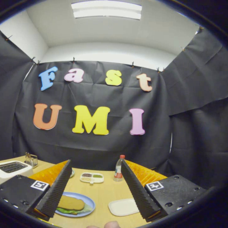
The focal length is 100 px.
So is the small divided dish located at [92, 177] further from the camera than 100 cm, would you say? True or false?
false
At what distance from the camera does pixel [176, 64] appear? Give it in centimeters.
94.3
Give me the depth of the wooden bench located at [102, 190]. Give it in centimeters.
40.7
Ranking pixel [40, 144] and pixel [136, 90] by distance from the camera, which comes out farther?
pixel [136, 90]
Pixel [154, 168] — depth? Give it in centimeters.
91.2
